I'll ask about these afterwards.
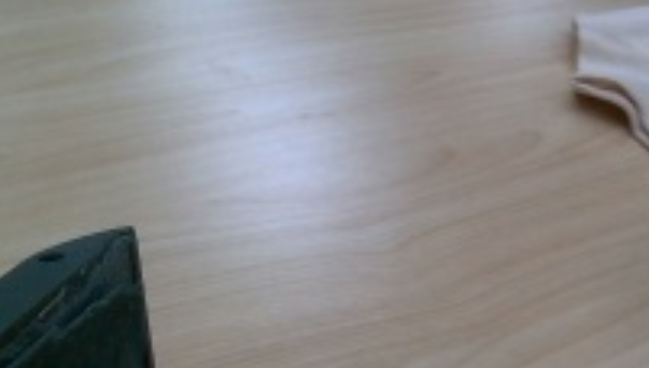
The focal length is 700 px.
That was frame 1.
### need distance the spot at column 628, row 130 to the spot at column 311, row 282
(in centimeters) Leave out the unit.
16.6

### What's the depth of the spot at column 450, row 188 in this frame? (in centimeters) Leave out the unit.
26.9

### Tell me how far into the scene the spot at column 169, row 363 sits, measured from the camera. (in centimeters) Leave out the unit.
20.7

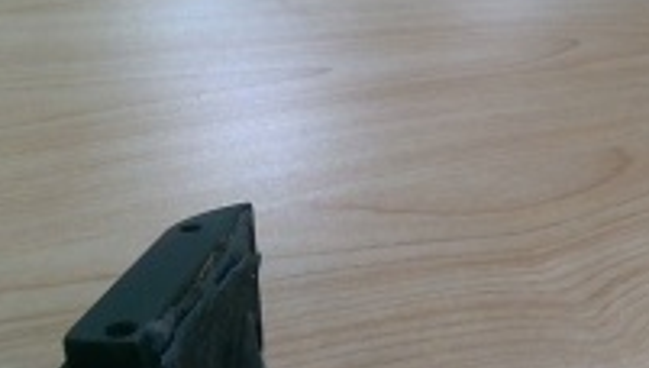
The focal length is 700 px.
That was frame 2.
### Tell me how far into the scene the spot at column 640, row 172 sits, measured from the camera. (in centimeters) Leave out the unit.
19.8

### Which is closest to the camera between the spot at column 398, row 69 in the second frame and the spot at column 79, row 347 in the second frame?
spot at column 79, row 347 in the second frame

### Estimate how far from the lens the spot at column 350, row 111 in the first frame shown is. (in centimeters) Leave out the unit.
31.4

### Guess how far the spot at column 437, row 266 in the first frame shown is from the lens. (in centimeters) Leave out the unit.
23.6

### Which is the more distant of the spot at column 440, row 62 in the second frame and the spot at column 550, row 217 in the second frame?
spot at column 440, row 62 in the second frame

